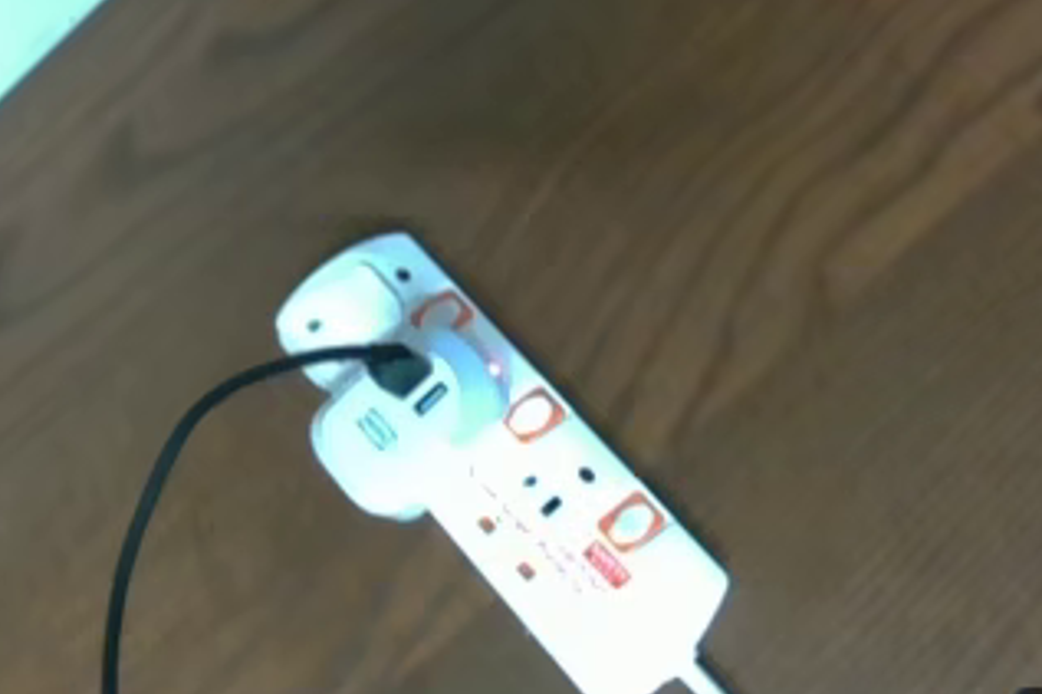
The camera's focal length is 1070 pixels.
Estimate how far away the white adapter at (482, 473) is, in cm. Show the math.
True span ≈ 20.8 cm
Endpoints: (302, 284), (677, 677)
Apparent span = sqrt((677 - 302)^2 + (677 - 284)^2) = 543 px
Depth = focal length * true span / apparent span = 1070 * 20.8 / 543 = 41.0 cm
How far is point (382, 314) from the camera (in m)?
0.418
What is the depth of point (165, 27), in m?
0.519
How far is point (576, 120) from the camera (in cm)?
45.0
